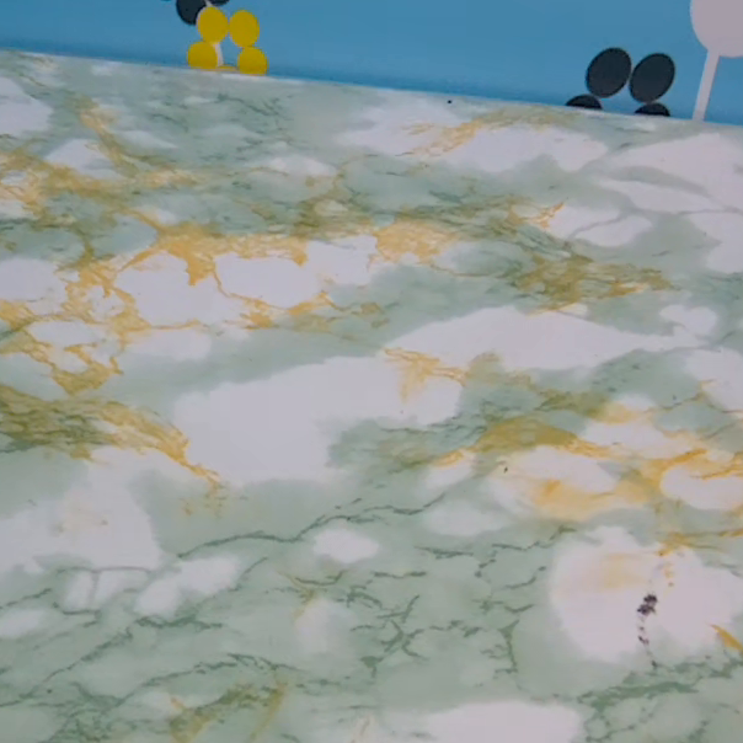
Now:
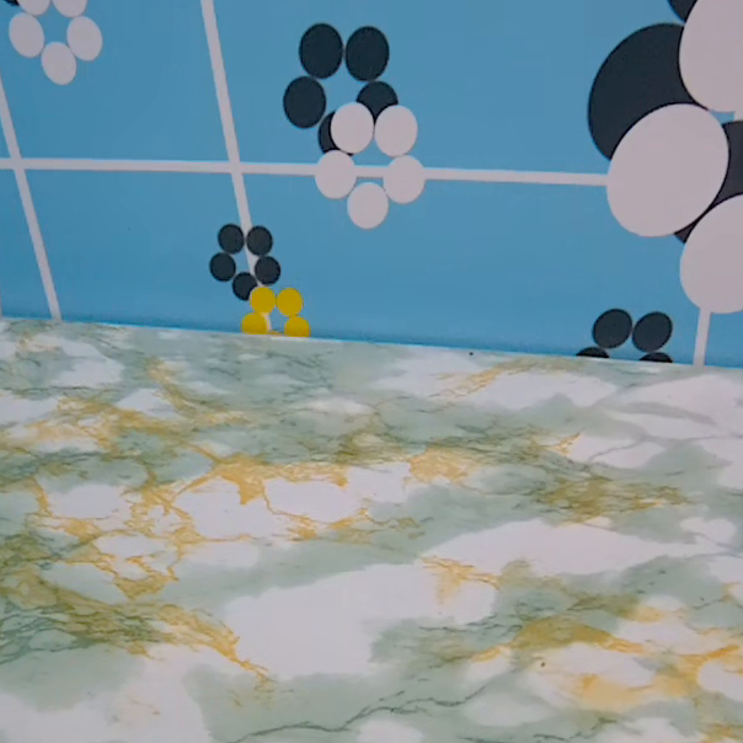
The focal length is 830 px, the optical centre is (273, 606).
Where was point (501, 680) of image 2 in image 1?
[462, 487]
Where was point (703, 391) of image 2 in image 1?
[700, 155]
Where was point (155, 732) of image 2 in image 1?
[102, 543]
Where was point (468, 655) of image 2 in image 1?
[429, 459]
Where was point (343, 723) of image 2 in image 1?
[298, 533]
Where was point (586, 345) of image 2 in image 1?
[577, 92]
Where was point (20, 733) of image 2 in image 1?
out of view
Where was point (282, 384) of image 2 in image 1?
[235, 136]
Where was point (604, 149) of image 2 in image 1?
out of view
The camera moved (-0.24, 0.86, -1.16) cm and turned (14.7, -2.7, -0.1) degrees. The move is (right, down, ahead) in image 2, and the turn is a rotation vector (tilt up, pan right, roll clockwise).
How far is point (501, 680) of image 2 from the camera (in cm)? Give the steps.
Same point in image 1: (462, 487)
Lens distortion: small, but non-square pixels can throw off triangulation
Depth by eye: about 26.0 cm
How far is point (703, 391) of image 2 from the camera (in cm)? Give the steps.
Same point in image 1: (700, 155)
Lens distortion: small, but non-square pixels can throw off triangulation
Depth by eye: about 39.5 cm
